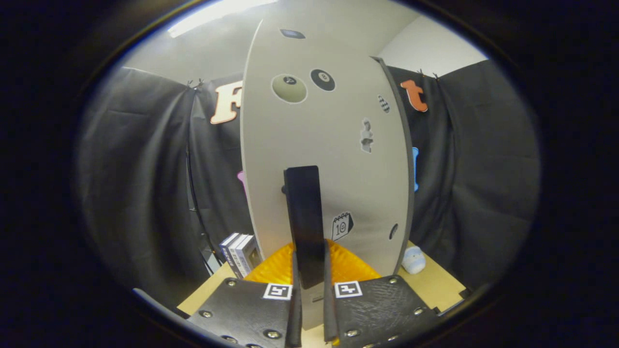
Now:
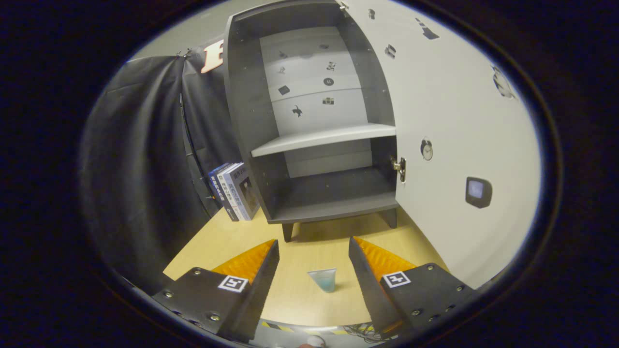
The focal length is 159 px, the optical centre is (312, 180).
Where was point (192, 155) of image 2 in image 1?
[195, 211]
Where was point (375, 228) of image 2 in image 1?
hidden
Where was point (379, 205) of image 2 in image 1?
hidden
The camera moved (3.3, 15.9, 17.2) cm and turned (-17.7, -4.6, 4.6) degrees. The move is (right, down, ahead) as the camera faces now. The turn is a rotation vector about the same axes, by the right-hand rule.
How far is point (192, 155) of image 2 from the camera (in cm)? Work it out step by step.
Match in image 1: (195, 211)
Lens distortion: too large to triangulate
Depth ≈ 68.9 cm
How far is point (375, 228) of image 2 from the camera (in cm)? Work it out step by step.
Match in image 1: hidden, so can't triangulate
Depth ≈ 41.7 cm
